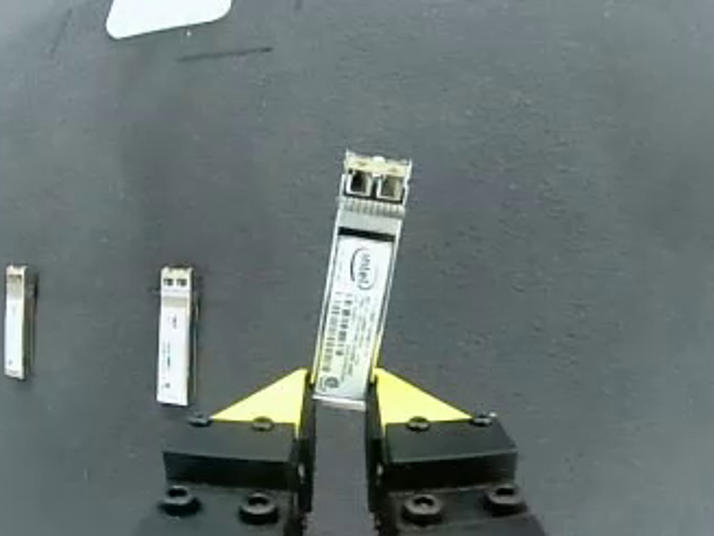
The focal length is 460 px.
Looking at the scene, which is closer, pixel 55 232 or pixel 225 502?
pixel 225 502

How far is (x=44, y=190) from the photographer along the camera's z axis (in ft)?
0.660

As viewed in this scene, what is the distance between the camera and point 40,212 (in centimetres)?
19.9

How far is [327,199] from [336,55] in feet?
0.242

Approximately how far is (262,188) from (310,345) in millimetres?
70

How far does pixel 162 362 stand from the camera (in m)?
0.174

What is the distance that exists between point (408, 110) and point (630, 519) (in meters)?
0.212

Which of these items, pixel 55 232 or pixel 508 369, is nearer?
pixel 508 369

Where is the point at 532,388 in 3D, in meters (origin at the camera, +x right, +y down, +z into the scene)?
(0.069, 0.049, 0.169)

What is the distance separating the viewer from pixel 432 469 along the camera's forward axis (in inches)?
2.89

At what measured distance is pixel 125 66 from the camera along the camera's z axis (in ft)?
0.696

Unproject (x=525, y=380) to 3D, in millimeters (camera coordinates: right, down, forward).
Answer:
(66, 46, 170)

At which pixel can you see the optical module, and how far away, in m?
(358,279), 0.097 m

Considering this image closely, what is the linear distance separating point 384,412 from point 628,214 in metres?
0.153

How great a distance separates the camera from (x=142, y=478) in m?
0.171

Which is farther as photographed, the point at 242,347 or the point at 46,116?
the point at 46,116

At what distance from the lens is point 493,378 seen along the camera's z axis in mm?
171

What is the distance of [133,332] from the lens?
184 mm
